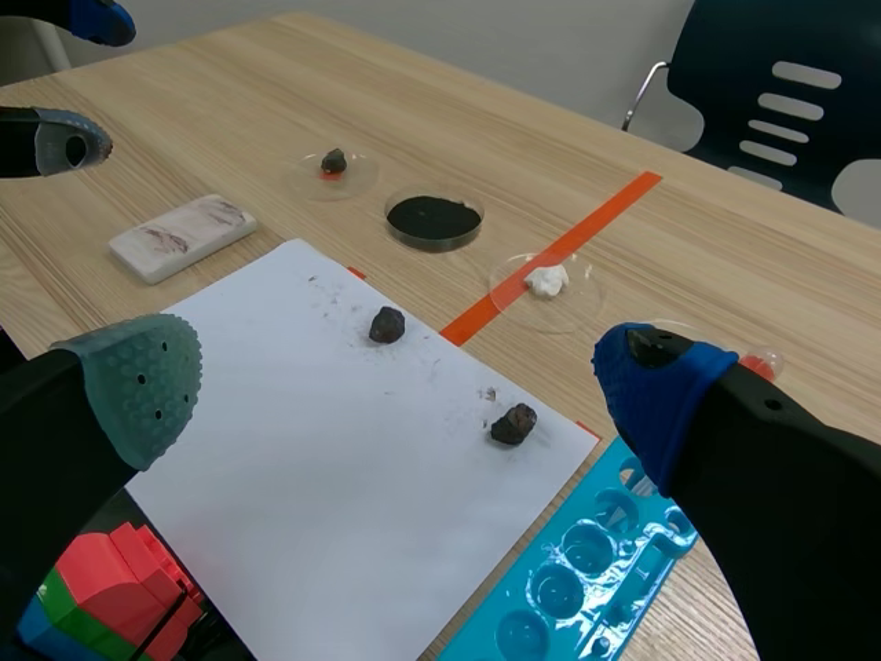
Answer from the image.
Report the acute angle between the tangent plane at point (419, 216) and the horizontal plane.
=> 2 deg
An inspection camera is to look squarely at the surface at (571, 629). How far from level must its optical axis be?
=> 86 deg
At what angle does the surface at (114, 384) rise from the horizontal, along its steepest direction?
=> 83 deg
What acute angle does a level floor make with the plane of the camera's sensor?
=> 43 deg
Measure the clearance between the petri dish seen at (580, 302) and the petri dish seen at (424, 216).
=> 0.036 m
